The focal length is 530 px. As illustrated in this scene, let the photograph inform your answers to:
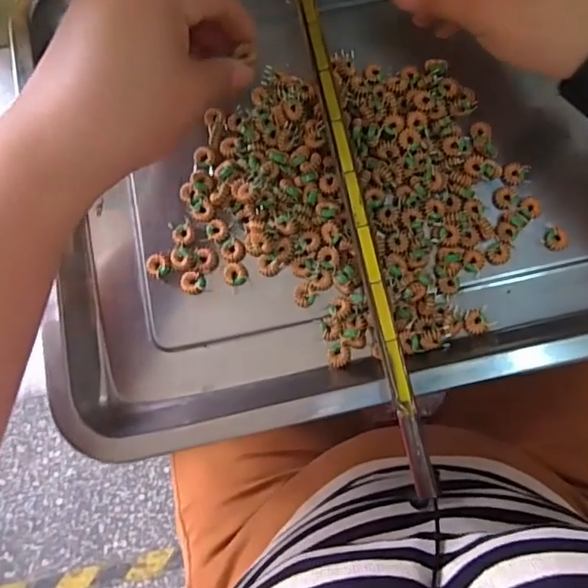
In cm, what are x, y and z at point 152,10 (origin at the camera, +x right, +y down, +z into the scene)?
(-5.6, -11.4, 20.3)

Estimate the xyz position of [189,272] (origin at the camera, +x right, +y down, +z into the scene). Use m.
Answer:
(-0.057, -0.015, 0.306)

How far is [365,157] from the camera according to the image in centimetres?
29.6

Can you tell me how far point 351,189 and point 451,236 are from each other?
65mm

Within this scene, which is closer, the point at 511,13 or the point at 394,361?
the point at 511,13

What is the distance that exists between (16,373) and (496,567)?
0.698 feet

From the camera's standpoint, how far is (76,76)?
0.657ft

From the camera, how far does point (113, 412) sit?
299 mm

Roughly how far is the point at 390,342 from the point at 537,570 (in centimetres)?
11.0

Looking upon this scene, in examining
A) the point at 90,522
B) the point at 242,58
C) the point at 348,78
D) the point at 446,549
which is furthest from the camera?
the point at 90,522

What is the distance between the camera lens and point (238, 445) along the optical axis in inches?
19.63

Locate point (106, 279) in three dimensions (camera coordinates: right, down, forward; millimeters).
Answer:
(-108, -12, 324)

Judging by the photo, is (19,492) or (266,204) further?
(19,492)

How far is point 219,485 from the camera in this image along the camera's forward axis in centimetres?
48.5

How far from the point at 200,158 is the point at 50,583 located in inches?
45.61

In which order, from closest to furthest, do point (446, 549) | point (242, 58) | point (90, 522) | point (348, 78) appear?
point (446, 549) < point (242, 58) < point (348, 78) < point (90, 522)

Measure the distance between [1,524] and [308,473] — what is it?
1.008 metres

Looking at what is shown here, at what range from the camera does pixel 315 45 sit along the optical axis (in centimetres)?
27.9

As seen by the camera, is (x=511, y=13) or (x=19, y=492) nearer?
(x=511, y=13)

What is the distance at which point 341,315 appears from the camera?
0.295 meters

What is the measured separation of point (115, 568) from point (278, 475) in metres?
0.852

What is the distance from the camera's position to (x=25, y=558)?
46.74 inches

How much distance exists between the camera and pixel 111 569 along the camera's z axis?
1169 mm
